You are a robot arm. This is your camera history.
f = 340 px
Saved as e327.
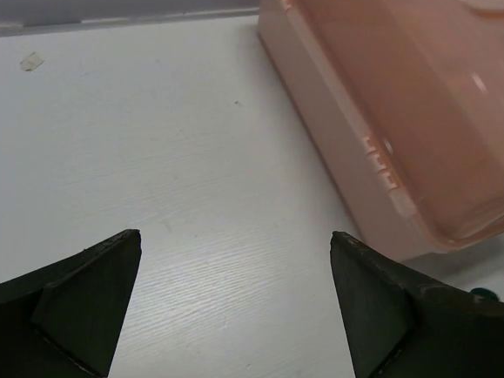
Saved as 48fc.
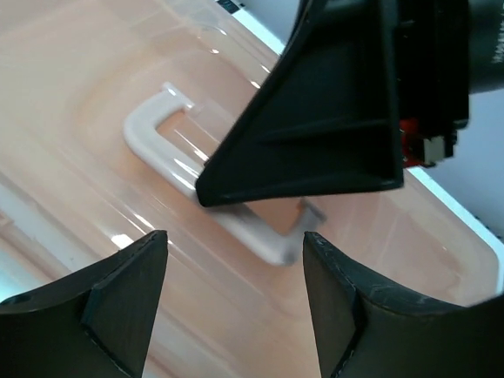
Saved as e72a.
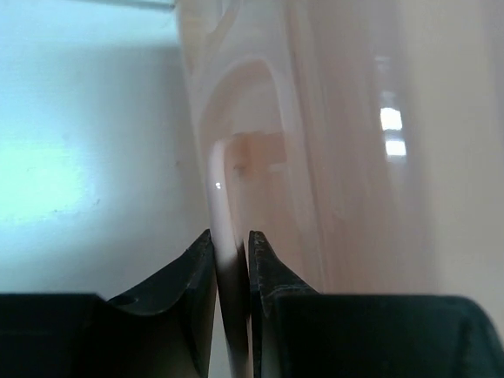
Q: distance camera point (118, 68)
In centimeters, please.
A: 33.4
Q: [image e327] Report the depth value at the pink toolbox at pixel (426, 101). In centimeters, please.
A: 26.7
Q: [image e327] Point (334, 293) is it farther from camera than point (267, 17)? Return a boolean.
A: false
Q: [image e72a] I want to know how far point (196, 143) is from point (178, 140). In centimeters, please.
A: 1.9
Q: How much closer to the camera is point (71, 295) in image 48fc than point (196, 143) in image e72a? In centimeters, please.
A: 29.0
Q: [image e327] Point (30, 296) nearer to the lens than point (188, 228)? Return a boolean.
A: true
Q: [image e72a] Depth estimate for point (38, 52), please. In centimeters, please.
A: 30.2
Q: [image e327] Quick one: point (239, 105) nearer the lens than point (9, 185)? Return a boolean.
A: false
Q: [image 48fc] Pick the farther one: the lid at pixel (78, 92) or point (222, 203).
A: lid at pixel (78, 92)
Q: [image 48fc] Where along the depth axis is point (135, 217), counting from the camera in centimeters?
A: 22.8
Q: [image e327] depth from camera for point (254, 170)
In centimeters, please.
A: 41.4
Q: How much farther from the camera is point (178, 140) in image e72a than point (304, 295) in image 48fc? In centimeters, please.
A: 10.3
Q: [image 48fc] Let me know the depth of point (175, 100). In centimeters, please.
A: 19.4
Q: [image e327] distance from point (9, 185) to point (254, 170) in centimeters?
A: 26.4
